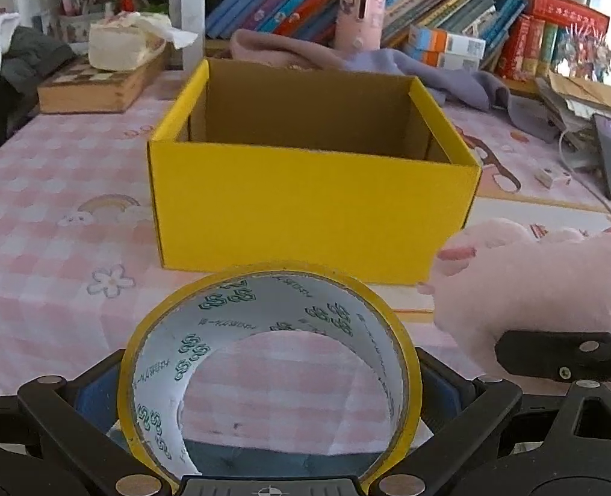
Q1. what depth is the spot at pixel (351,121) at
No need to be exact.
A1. The spot at pixel (351,121) sits 49 cm from the camera.

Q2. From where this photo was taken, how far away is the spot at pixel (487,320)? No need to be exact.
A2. The distance between the lens and the spot at pixel (487,320) is 17 cm.

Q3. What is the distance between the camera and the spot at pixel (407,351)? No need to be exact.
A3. In this image, the depth of the spot at pixel (407,351) is roughly 12 cm.

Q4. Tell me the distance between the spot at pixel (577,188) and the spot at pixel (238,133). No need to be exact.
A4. The spot at pixel (577,188) and the spot at pixel (238,133) are 48 cm apart.

